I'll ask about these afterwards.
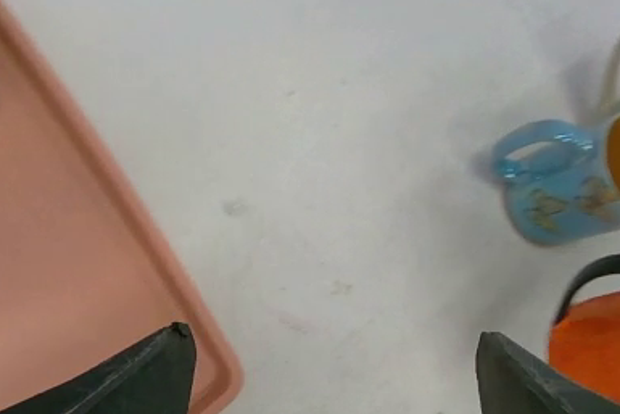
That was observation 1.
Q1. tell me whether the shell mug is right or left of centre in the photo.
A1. right

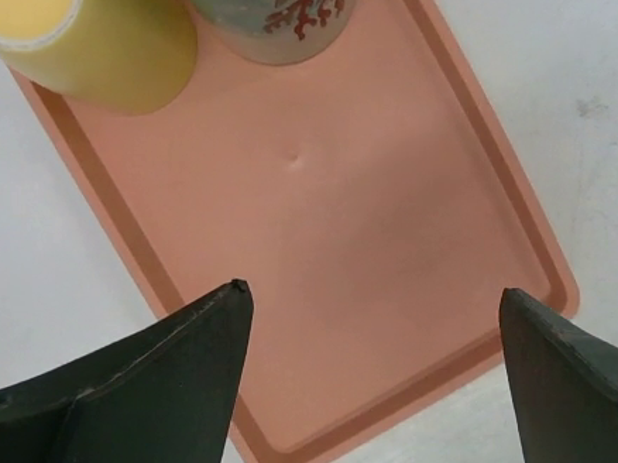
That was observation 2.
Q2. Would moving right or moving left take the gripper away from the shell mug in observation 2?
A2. right

